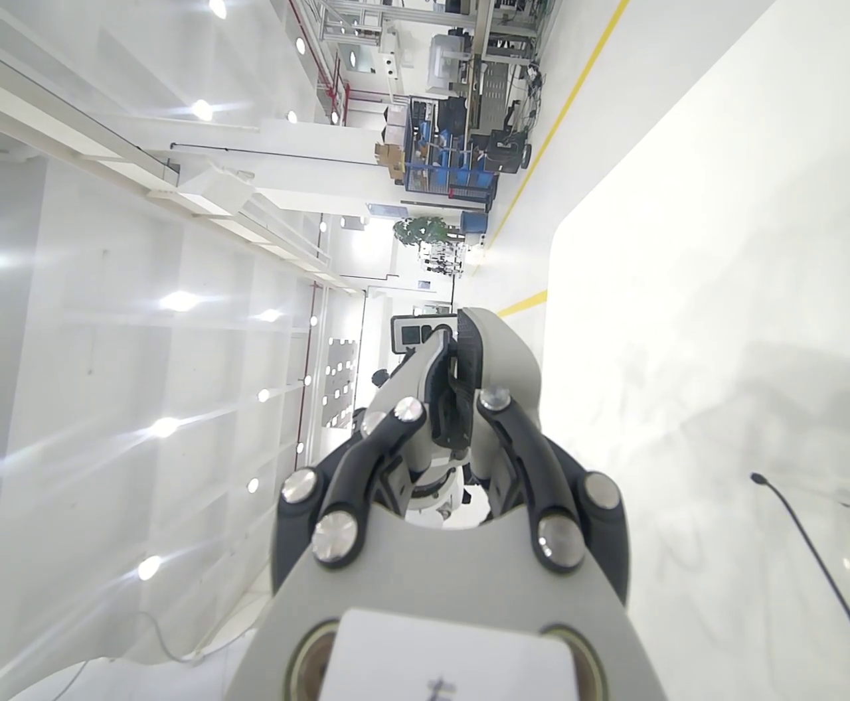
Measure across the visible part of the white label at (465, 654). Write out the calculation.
Actual span ≈ 3.6 cm
Edge pixels: (331, 654), (570, 654)
Apparent span = 570 - 331 = 239 px
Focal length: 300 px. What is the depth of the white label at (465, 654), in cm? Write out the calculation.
Distance = focal length × actual span / apparent span = 300 × 3.6 / 239 = 4.5 cm
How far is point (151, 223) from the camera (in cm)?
435.0
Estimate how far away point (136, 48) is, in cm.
340.5
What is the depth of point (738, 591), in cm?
18.5
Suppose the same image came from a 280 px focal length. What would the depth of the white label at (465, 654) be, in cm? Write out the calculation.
Distance = focal length × actual span / apparent span = 280 × 3.6 / 239 = 4.2 cm
